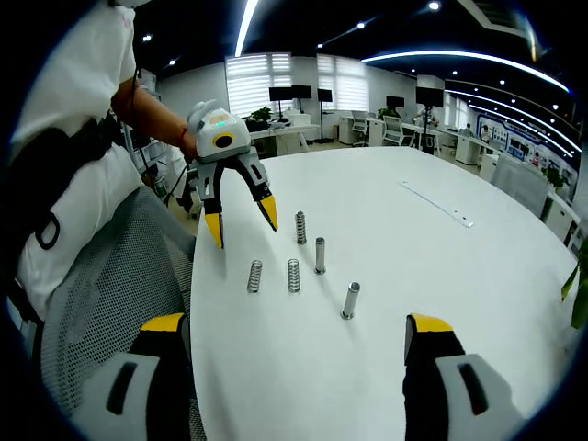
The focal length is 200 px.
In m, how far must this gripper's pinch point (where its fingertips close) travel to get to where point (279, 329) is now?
0.104

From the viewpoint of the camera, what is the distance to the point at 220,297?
0.248 meters

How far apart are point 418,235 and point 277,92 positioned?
15.379ft

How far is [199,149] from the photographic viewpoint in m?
0.225

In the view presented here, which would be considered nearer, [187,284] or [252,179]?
[252,179]

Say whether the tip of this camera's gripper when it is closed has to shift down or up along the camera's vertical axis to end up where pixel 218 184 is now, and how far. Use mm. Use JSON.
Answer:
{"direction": "up", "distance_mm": 127}

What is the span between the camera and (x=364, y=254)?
30.3 centimetres

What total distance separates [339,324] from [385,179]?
50.8 cm

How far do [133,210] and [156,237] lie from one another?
0.067 metres

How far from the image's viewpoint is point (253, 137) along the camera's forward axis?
2.042 m

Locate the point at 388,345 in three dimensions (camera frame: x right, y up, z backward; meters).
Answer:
(0.102, -0.134, -0.172)

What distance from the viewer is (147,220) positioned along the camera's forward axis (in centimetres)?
27.4

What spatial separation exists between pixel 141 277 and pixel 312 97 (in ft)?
17.163

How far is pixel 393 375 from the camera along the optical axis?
0.141 meters

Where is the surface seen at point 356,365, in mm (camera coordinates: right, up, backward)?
(62, -146, -161)

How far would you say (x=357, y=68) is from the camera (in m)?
3.865

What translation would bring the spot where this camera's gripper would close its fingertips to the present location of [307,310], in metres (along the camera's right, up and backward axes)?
(0.008, -0.042, -0.102)

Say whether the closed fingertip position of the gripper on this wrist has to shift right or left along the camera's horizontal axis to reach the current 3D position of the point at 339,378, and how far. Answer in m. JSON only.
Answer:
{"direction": "right", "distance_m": 0.039}

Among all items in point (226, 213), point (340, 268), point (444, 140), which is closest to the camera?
point (340, 268)

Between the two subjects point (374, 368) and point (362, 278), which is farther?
point (362, 278)

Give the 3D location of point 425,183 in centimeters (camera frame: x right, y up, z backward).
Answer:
(43.4, 15.1, -54.2)

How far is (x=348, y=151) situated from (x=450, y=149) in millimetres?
6160

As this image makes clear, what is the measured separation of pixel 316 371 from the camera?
0.526 feet

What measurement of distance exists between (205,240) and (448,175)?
0.900 meters

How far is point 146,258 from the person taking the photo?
240mm

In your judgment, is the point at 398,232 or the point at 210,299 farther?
the point at 398,232

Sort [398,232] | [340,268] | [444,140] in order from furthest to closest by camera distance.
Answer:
[444,140] → [398,232] → [340,268]
